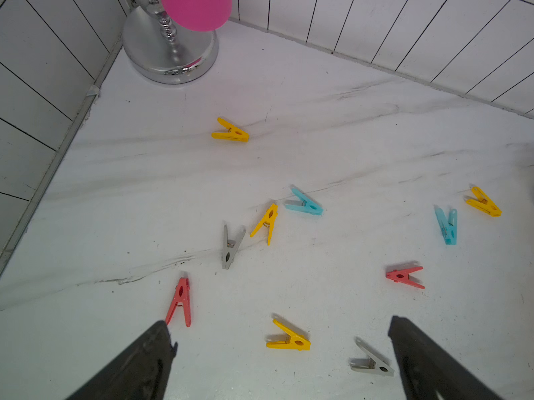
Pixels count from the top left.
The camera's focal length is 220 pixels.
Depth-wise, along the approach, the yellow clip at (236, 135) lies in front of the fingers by 0.291 m.
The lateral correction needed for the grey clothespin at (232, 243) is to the left.
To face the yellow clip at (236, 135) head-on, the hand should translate 0.057 m left and 0.015 m up.
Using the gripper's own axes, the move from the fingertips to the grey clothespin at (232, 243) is 0.058 m left, 0.107 m down and 0.195 m forward.
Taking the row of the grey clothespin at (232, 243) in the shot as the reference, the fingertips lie below it.
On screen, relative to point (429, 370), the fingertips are higher.
